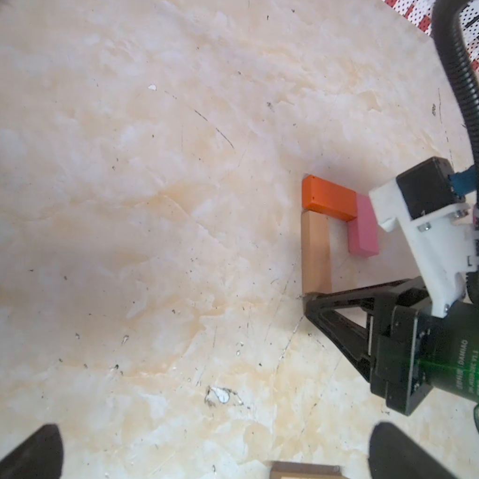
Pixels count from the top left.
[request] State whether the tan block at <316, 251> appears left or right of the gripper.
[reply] right
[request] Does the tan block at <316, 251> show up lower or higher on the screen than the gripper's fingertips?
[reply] higher
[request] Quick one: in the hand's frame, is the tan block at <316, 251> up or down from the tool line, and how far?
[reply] down 0.038 m
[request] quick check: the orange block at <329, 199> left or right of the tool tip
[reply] right
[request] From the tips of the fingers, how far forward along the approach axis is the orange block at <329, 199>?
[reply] about 0.250 m
